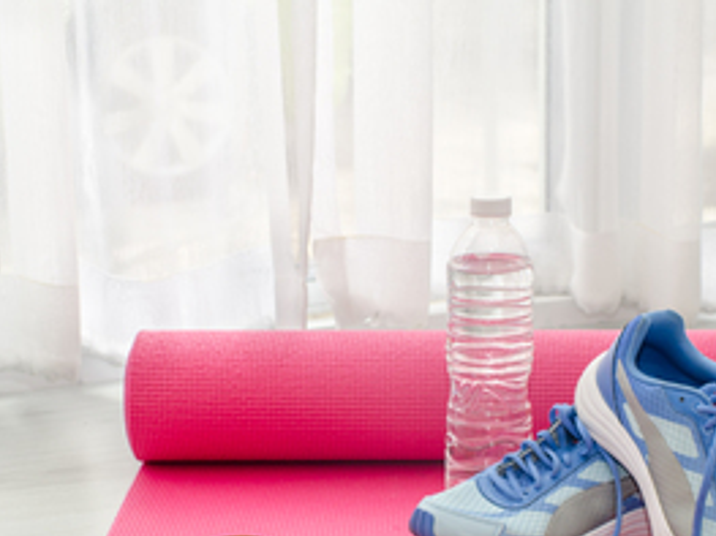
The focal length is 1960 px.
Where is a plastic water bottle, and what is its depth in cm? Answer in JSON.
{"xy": [488, 341], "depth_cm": 165.4}
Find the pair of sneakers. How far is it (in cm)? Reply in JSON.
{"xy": [643, 485], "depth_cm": 142.2}
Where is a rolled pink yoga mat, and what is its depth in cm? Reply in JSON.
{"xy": [415, 390], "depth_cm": 162.4}
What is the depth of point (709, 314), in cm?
218.0
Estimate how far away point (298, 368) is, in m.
1.638
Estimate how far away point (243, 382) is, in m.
1.632
